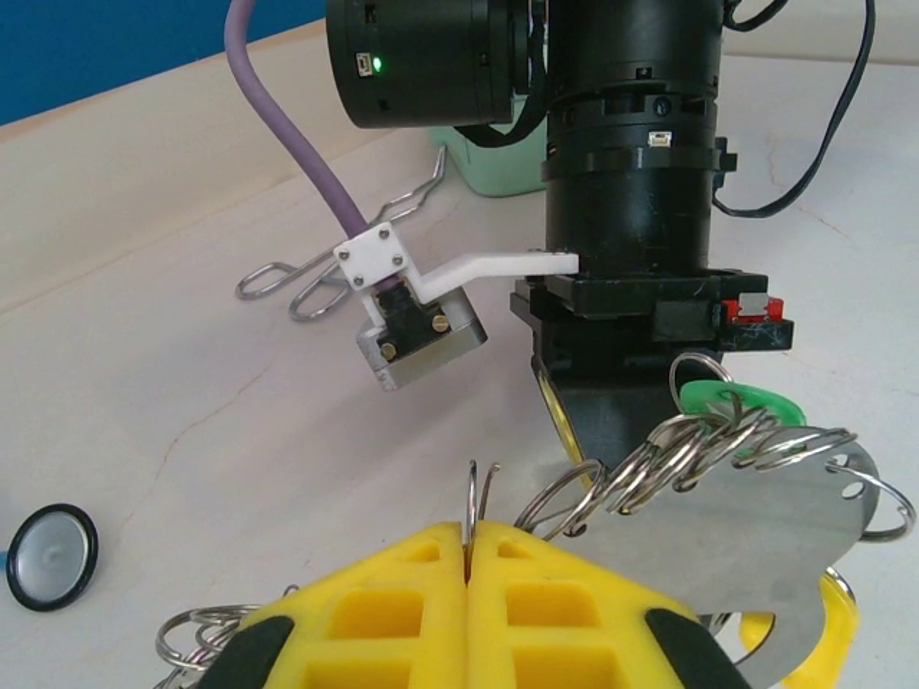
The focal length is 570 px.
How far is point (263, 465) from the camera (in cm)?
29.4
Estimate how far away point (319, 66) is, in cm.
62.2
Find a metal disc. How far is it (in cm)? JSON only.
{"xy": [52, 556], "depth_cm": 25.5}
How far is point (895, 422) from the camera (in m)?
0.243
